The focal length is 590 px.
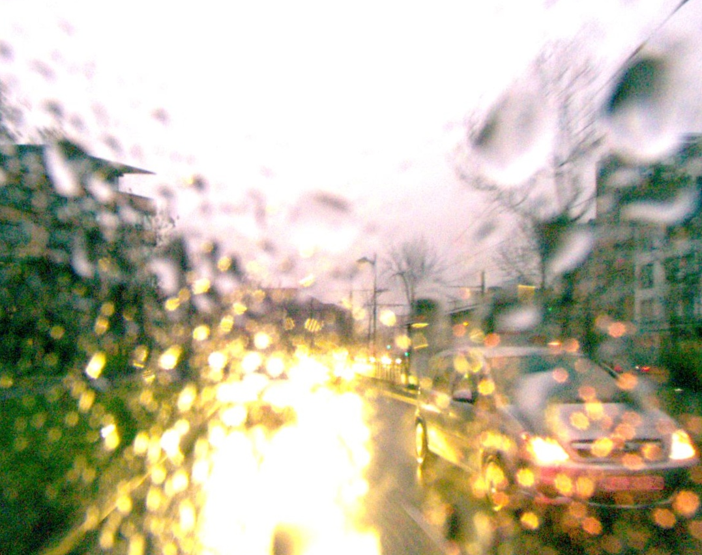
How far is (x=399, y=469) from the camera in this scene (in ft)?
27.8

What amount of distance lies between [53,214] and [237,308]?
5211cm

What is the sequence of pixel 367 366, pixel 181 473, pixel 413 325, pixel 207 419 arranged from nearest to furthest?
1. pixel 181 473
2. pixel 207 419
3. pixel 413 325
4. pixel 367 366

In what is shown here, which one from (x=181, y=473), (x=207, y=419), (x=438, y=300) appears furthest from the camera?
(x=438, y=300)

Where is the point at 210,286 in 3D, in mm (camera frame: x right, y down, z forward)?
(-15366, 1051, 62416)

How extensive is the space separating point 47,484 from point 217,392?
1696cm

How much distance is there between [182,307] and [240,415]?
2471 cm

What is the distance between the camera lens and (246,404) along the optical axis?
44.3ft

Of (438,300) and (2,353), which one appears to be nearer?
(2,353)

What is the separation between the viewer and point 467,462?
637cm

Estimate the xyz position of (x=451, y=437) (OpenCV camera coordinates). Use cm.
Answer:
(105, 178, 660)

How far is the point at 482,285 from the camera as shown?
5002 centimetres

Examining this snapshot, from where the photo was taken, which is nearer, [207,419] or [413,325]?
[207,419]

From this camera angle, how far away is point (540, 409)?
6.11 metres

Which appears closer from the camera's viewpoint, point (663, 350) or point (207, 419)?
point (207, 419)

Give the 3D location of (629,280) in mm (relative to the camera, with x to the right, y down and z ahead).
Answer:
(28248, 827, 67593)

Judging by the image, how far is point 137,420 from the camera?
12632mm

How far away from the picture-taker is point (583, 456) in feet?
19.4

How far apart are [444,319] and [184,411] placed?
844 centimetres

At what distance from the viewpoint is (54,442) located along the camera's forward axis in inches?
360

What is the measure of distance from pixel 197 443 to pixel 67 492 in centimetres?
489

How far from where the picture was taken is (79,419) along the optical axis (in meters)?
12.2

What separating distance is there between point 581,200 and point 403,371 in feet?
39.1
